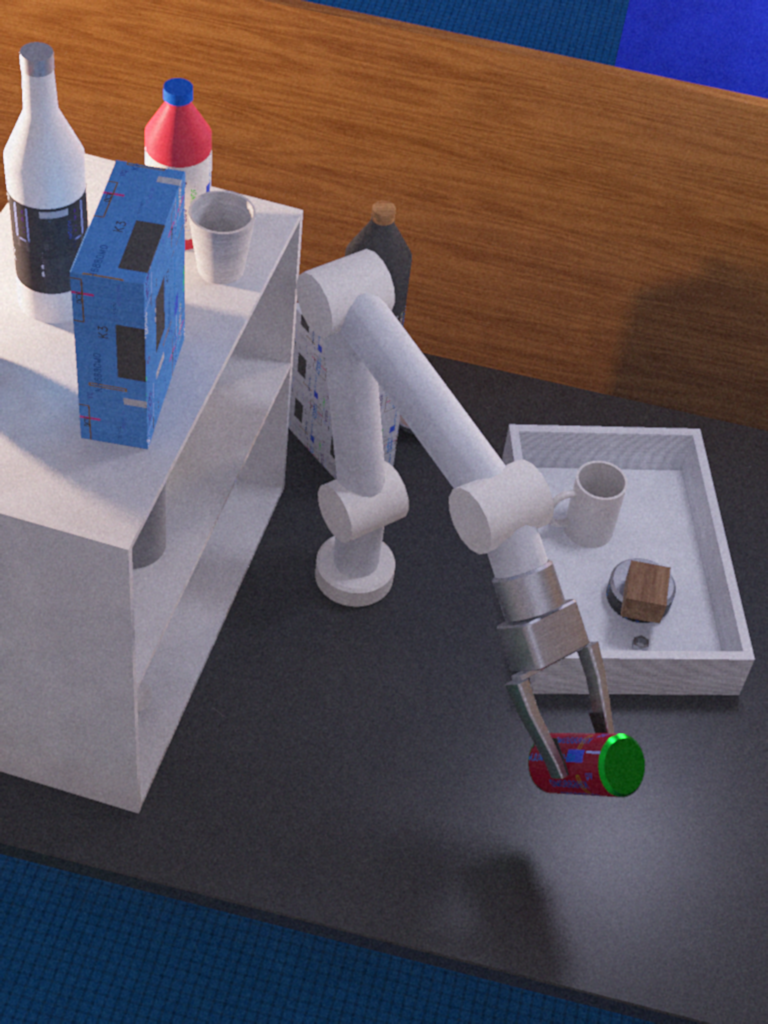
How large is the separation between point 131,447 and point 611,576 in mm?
755

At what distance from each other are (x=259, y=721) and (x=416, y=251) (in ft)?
2.902

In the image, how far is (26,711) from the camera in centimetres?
182.4

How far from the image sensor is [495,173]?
244.5 cm

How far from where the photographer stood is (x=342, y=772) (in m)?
1.976

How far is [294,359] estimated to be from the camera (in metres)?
2.223

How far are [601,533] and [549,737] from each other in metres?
0.483

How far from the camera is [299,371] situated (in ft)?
7.303

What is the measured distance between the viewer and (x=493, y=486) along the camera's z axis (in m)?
1.760

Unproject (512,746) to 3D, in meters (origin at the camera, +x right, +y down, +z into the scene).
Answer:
(0.153, 0.279, 2.021)

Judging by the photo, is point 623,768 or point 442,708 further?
point 442,708

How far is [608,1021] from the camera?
103.71 inches

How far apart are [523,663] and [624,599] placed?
360 mm

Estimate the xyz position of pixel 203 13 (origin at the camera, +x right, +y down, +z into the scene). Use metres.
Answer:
(-0.251, -0.692, 2.359)

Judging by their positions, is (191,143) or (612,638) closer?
(191,143)

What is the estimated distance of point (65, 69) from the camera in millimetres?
2484

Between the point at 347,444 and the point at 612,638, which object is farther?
the point at 612,638

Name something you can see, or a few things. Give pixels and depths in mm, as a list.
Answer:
- can (592, 765): 1768 mm
- mug (593, 504): 2166 mm
